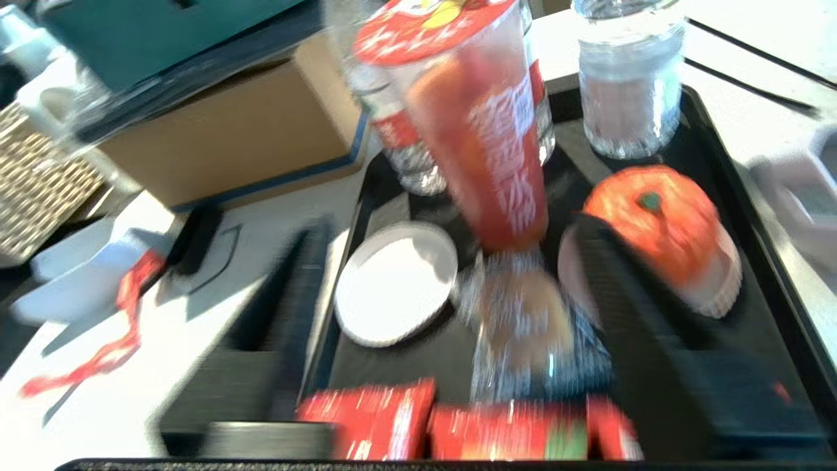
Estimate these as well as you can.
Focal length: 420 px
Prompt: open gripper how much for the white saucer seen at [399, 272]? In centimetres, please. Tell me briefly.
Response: Looks like 11.4 centimetres.

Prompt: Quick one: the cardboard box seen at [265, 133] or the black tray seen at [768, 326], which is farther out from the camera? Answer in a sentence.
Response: The cardboard box is farther.

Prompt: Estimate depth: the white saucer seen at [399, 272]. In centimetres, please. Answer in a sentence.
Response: I'd say 35.7 centimetres.

